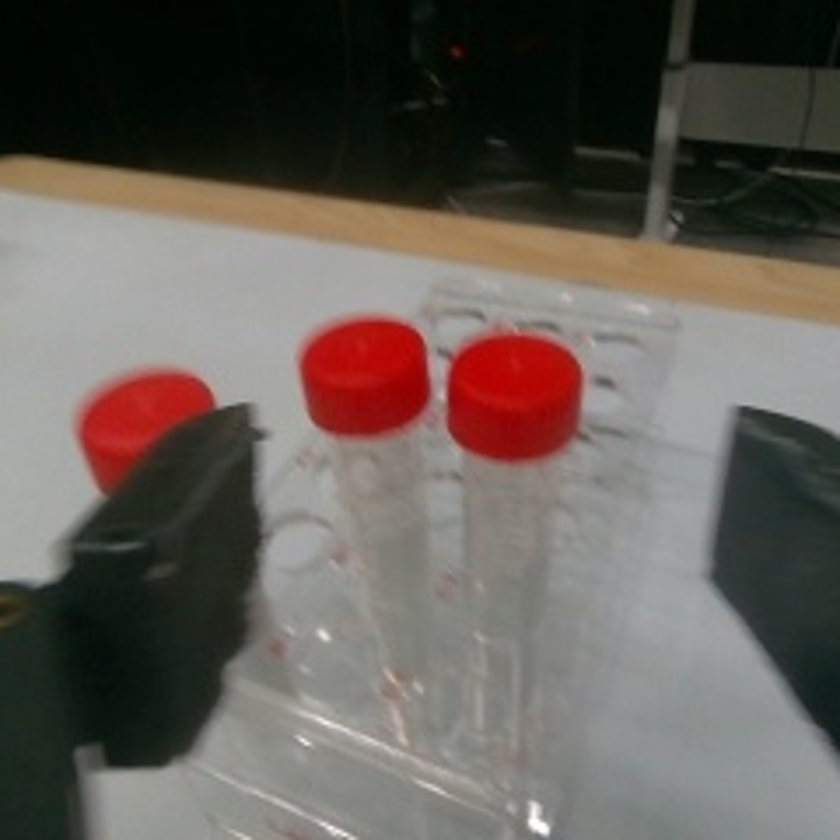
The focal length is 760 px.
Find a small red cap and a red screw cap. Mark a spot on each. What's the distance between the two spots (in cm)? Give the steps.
Small red cap: pixel (512, 376), depth ≈ 11.3 cm
Red screw cap: pixel (148, 400), depth ≈ 11.4 cm
Difference in the image plane ≈ 5.5 cm
Depth difference = 11.4 - 11.3 = 0.1 cm
Distance = √(difference in the image plane² + depth difference²) = √(5.5² + 0.1²) = 5.5 cm
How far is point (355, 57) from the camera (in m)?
1.450
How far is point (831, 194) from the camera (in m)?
1.816
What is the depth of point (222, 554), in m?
0.079
